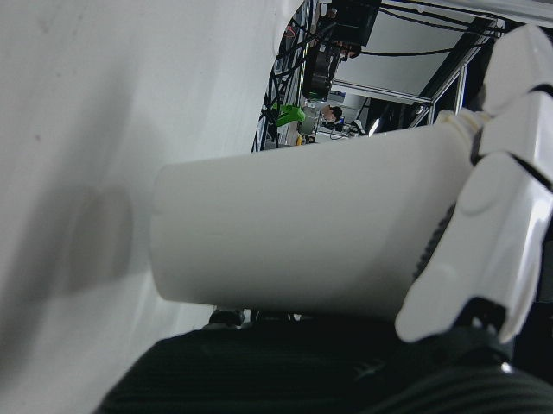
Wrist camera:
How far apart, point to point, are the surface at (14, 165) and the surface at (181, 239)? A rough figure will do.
The distance is about 5 centimeters.
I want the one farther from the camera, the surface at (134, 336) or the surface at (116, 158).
It's the surface at (134, 336).
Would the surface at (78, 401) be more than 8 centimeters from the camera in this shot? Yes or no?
yes
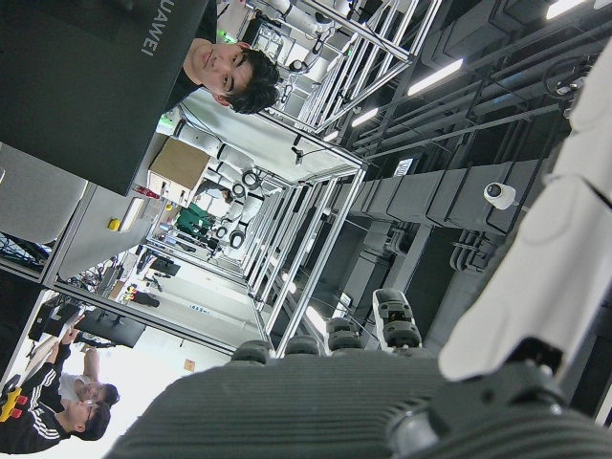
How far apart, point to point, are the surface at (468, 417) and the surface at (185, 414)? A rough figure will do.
The distance is about 5 centimeters.
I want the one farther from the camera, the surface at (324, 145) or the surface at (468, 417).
It's the surface at (324, 145).
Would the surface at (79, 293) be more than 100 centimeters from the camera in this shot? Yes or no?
yes
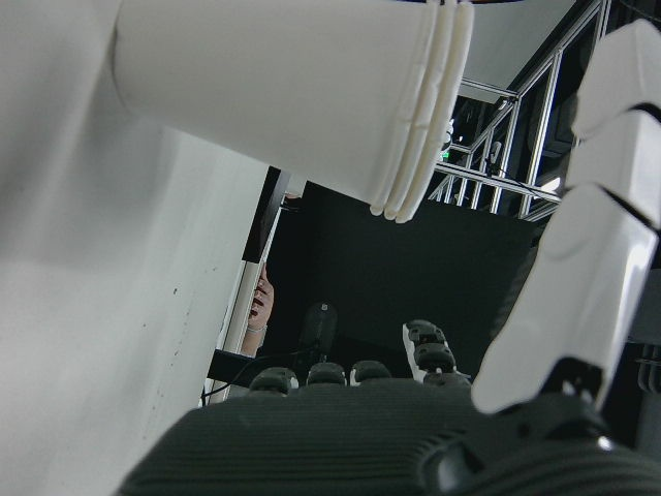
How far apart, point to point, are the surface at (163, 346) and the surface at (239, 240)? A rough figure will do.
The distance is about 15 centimeters.
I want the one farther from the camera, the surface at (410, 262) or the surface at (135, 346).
It's the surface at (410, 262).
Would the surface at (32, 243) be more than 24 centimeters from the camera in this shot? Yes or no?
no
